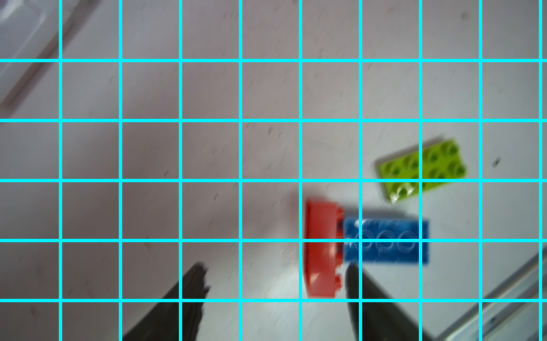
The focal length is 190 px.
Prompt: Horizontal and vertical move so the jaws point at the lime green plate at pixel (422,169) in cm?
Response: right 12.2, up 1.5

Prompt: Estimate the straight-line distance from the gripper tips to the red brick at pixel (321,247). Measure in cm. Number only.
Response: 5.6

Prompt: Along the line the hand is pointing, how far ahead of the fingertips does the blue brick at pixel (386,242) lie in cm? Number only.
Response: 4.6

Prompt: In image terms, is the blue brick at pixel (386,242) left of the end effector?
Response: No.

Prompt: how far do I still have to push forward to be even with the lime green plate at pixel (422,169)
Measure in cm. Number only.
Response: 7.6

